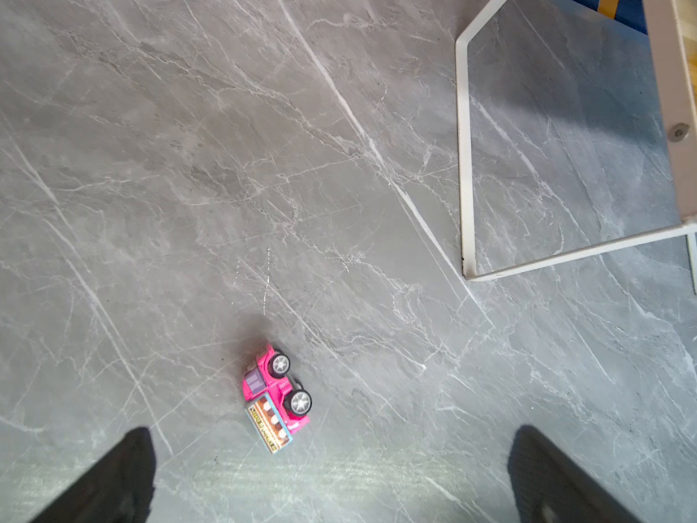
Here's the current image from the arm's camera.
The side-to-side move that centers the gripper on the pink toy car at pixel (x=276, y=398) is 0.031 m left.
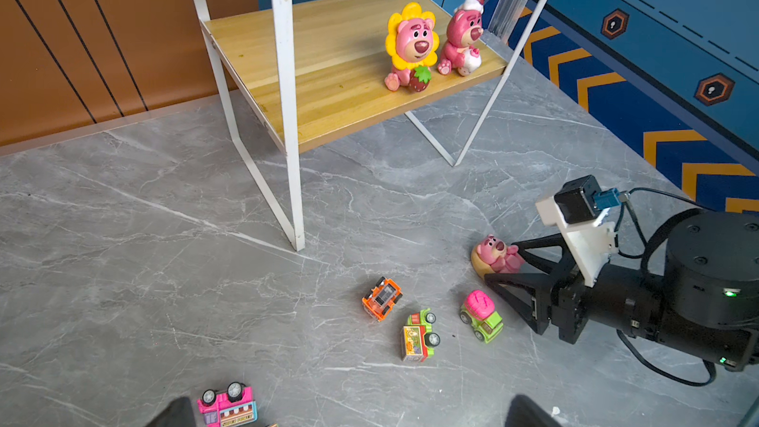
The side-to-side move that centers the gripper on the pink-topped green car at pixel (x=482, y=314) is 0.149 m right.
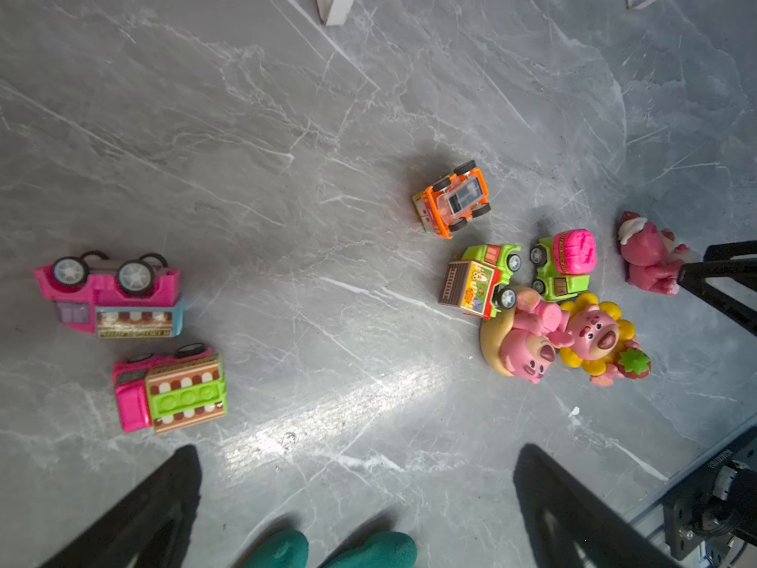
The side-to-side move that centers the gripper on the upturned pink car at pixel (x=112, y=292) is 0.102 m left.
